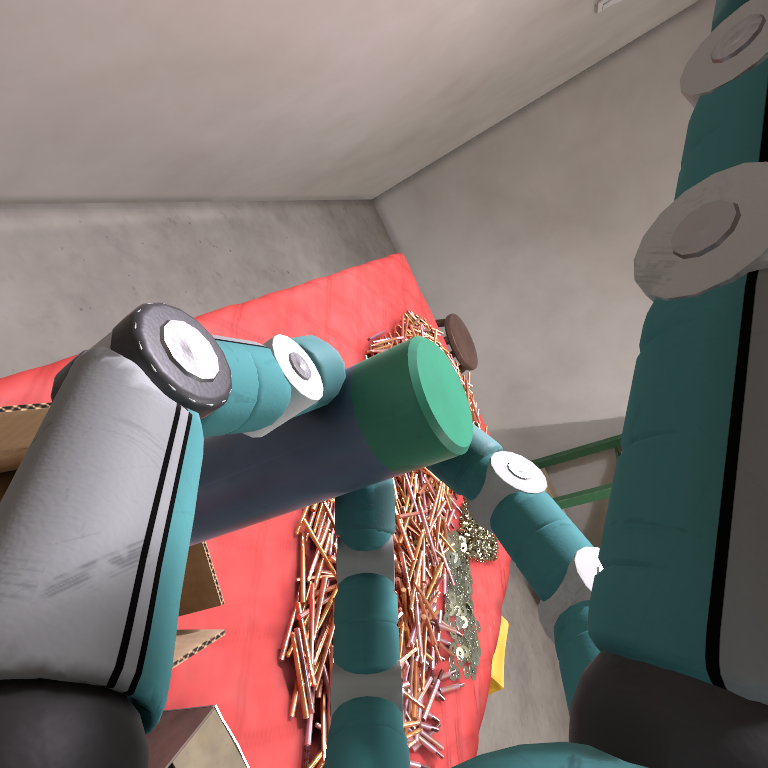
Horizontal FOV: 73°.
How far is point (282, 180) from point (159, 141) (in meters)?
0.673

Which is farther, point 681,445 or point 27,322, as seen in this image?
point 27,322

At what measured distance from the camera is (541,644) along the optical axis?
2.555 metres

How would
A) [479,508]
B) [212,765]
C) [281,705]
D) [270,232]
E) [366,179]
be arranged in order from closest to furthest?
[479,508]
[212,765]
[281,705]
[270,232]
[366,179]

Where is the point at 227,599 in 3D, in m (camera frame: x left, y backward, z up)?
(0.166, -0.550, -0.229)

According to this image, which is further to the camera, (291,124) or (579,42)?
(579,42)

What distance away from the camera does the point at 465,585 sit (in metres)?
1.028

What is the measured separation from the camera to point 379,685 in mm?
128

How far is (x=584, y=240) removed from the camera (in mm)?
2473

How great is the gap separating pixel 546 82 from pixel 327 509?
2.148 m

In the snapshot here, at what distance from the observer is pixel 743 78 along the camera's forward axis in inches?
2.53

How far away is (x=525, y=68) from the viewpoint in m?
1.798

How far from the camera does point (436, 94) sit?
160.0cm

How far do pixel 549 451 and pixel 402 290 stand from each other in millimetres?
1864

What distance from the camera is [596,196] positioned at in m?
2.397

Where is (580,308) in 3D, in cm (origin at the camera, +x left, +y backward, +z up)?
(-97.8, -257.7, 37.6)

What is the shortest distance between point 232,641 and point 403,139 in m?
1.820

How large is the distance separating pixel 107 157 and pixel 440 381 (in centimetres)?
111.8

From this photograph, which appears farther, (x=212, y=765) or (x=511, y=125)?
(x=511, y=125)

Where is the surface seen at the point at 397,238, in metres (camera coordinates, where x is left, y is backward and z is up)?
(-0.072, -2.768, 0.777)

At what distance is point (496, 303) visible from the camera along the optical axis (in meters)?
2.706

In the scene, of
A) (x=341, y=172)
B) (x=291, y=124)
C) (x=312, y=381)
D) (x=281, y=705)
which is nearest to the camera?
(x=312, y=381)

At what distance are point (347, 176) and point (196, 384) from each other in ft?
6.983
